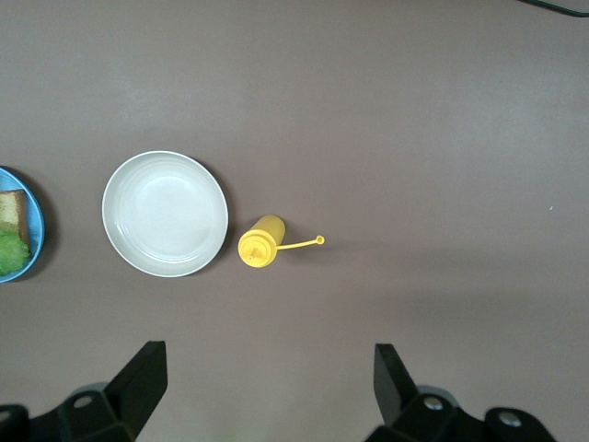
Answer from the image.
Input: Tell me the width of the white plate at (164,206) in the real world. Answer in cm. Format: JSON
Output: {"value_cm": 19.7}
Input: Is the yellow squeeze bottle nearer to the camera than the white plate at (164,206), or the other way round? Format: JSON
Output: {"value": "yellow squeeze bottle"}
